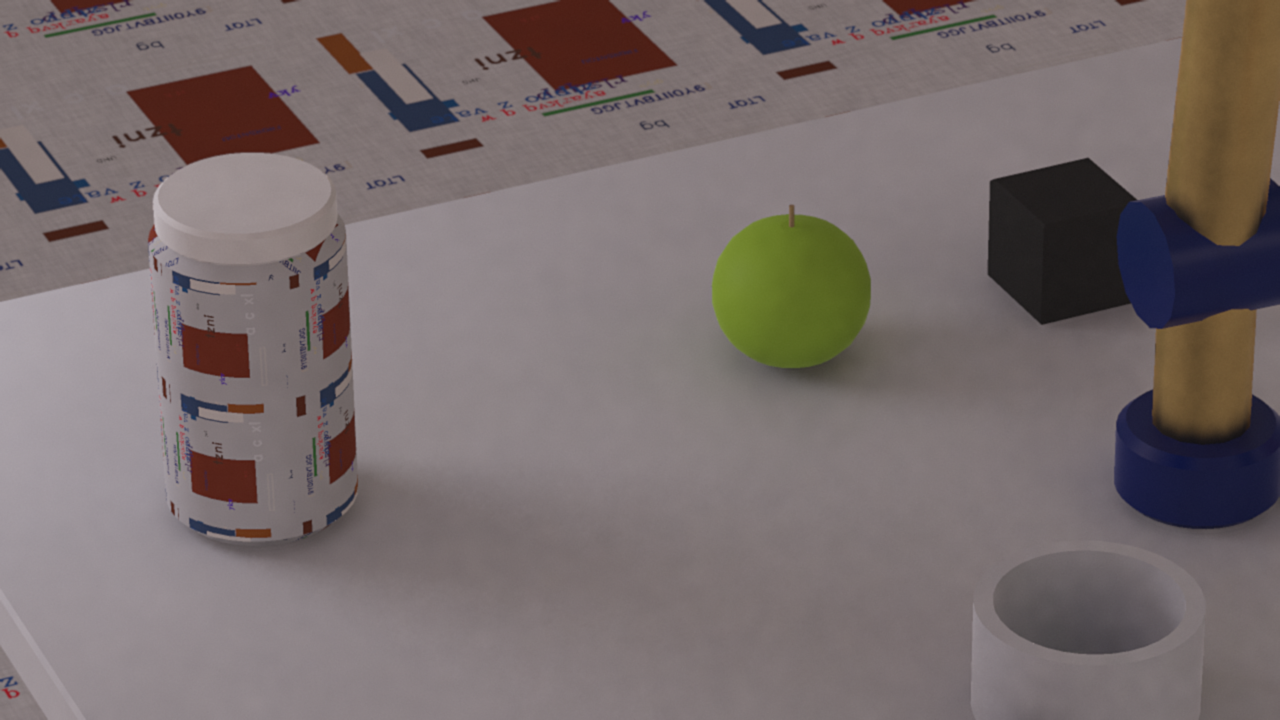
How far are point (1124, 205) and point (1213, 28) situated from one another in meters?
0.265

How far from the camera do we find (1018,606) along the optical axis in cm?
197.1

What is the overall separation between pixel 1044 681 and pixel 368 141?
189.4 cm

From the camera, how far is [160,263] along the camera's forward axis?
2.017 m

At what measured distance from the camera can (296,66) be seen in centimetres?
385.5

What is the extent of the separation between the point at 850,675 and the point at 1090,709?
0.380 ft

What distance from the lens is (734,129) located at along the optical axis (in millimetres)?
3752

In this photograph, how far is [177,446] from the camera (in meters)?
2.057

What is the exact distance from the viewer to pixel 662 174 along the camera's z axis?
235.8cm

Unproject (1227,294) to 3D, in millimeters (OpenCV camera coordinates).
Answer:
(242, -27, 2023)

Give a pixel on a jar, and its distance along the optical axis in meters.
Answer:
[253,348], 2.016 meters

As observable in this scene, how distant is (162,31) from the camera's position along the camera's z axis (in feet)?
12.836

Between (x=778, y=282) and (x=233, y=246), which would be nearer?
(x=233, y=246)

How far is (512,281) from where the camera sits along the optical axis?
2268 mm

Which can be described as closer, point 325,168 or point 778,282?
point 778,282

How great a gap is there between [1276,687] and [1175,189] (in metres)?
0.209

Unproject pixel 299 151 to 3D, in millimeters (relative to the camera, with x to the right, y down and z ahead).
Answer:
(-258, -158, 3729)

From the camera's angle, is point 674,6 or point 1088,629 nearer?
point 1088,629
